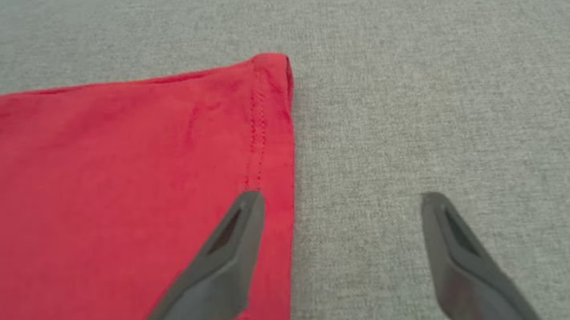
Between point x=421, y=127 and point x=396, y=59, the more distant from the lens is point x=396, y=59.
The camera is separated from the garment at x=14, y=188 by 16 centimetres.
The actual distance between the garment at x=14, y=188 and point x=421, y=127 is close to 16 centimetres.
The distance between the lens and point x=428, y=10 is 20 centimetres.
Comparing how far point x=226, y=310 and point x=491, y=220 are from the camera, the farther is point x=491, y=220.
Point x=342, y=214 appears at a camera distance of 14 centimetres.
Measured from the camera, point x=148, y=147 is 16 centimetres away.
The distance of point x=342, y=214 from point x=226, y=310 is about 6 centimetres.
